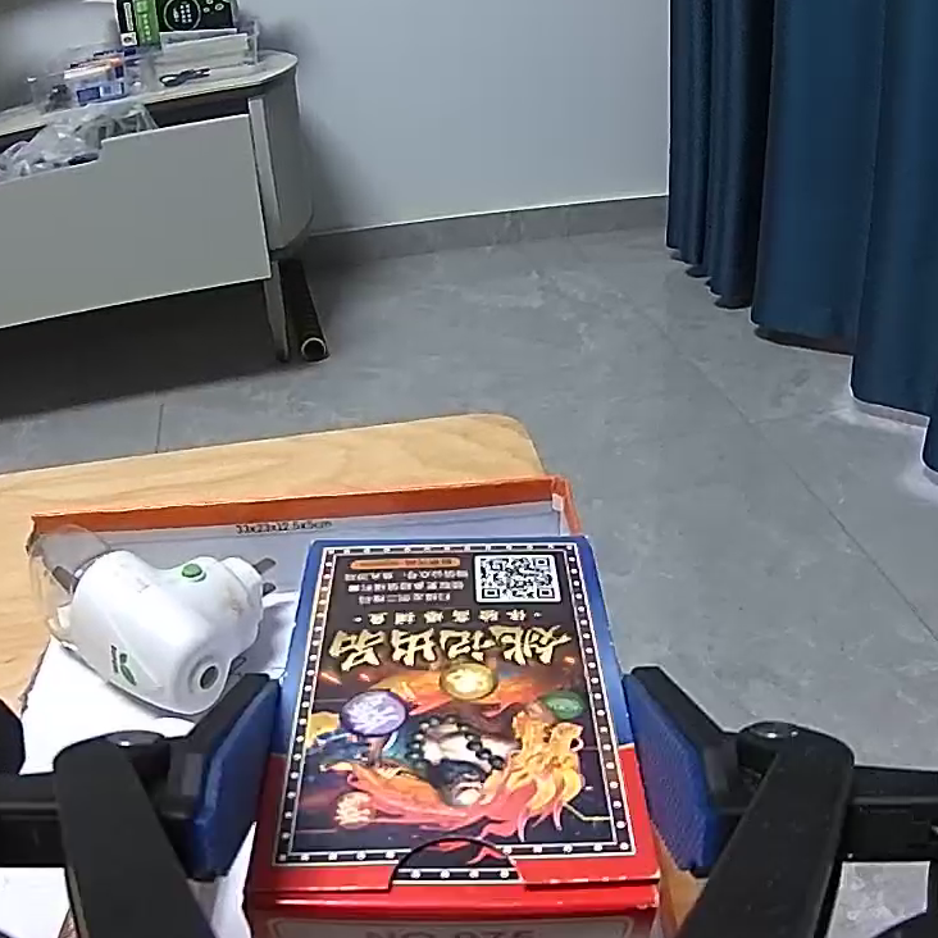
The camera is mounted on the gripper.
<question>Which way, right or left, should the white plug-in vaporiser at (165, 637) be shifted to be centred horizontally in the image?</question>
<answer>Right</answer>
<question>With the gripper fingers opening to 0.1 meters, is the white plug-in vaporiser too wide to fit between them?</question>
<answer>No</answer>
